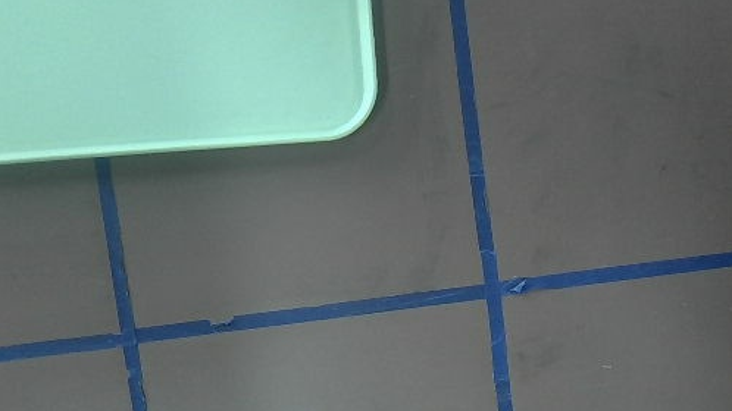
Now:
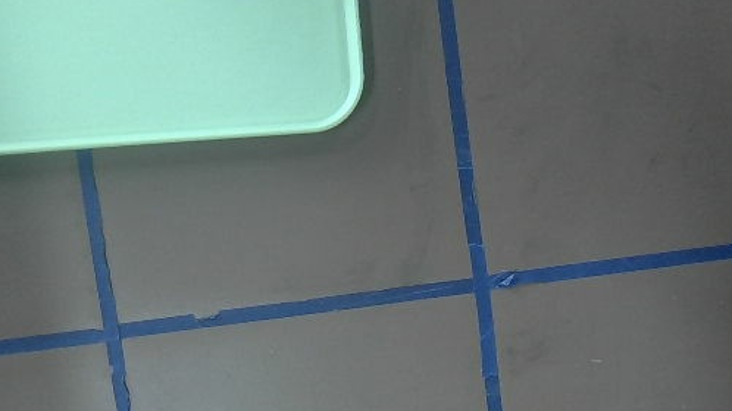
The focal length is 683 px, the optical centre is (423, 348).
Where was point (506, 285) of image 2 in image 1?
[517, 291]
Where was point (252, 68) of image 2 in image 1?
[267, 77]
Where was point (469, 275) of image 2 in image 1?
[481, 281]
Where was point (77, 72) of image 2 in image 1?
[96, 82]
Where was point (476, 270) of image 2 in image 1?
[488, 277]
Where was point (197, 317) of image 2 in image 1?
[212, 323]
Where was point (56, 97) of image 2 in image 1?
[76, 106]
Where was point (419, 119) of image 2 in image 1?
[432, 127]
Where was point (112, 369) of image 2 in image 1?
[129, 373]
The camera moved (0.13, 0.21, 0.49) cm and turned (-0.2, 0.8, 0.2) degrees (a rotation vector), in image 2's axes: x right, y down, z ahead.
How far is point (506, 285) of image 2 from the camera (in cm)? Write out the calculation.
In image 1: (517, 291)
Lens distortion: small
Corrected for the turn = (517, 291) rotated by (0.2, -0.8, -0.2) degrees = (507, 288)
Shift in y = 288 - 285 = 3 px, too small to triangulate
Depth ≈ 45.5 cm
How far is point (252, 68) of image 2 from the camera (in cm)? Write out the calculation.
In image 1: (267, 77)
Lens distortion: small
Corrected for the turn = (267, 77) rotated by (0.2, -0.8, -0.2) degrees = (256, 74)
Shift in y = 74 - 68 = 6 px, too small to triangulate
Depth ≈ 43.4 cm
